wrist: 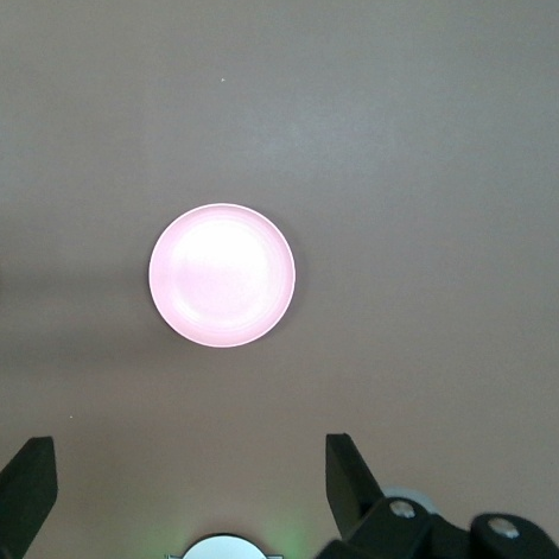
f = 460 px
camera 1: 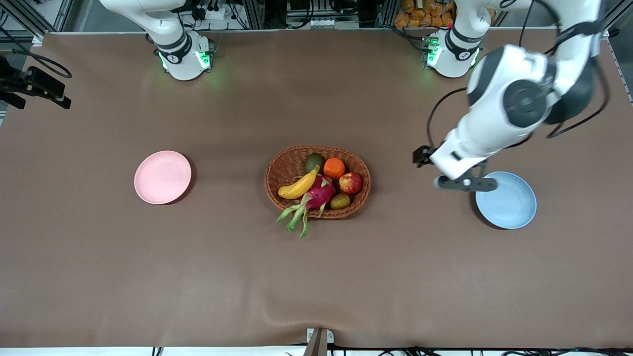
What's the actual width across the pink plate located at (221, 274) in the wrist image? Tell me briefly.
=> 0.197 m or so.
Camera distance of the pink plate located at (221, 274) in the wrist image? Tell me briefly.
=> Roughly 0.632 m.
